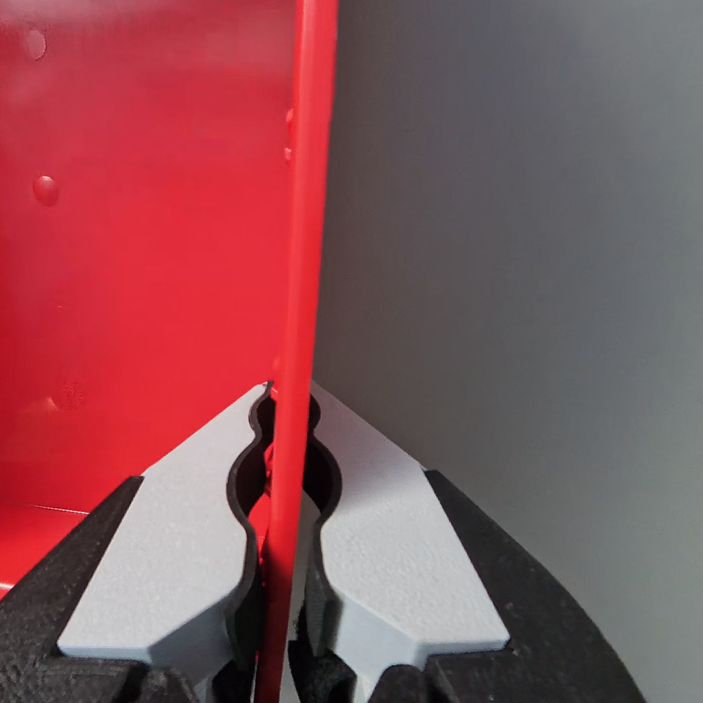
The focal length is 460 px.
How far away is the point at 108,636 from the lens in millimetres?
55

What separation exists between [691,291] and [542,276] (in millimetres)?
46

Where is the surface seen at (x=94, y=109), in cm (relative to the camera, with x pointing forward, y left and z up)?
(16.7, 9.2, 8.2)

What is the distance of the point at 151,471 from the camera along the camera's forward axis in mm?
88

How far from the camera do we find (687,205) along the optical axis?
0.168 m

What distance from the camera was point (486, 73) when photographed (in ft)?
0.539

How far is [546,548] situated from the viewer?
18.5 centimetres

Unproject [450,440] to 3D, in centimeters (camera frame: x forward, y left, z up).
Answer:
(18.0, -3.7, -3.7)

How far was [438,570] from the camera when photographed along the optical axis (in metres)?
0.072

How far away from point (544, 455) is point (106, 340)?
175 millimetres

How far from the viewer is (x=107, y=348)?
0.570 feet

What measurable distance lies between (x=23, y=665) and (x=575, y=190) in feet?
0.610

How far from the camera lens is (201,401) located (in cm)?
17.6

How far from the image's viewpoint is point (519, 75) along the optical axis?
0.538 ft

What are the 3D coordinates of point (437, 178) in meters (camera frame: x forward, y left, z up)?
(0.168, -0.026, 0.054)
